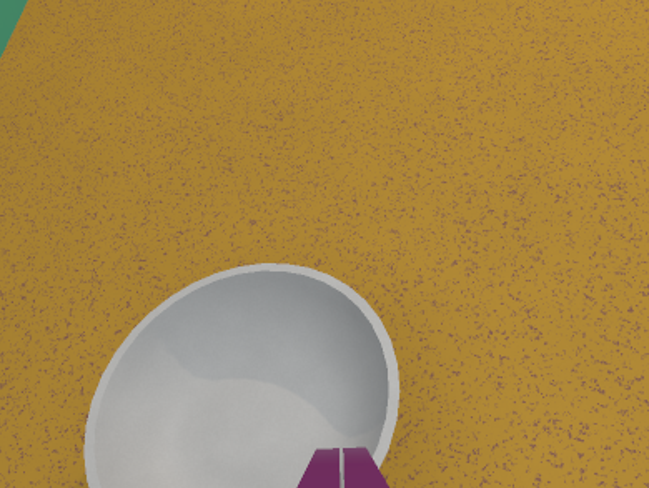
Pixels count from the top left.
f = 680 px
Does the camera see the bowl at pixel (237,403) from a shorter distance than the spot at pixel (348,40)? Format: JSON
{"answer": true}

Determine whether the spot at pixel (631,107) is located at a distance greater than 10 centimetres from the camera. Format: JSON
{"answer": true}

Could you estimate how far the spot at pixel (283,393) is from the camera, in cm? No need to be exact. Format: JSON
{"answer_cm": 22}

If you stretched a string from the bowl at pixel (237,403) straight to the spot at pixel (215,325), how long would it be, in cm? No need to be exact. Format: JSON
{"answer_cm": 3}

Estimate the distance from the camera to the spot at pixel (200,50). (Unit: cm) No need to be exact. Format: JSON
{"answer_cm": 35}

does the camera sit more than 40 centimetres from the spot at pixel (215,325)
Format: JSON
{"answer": false}

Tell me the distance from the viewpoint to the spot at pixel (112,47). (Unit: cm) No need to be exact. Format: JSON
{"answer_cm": 37}

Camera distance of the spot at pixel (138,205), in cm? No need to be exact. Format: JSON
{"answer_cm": 29}

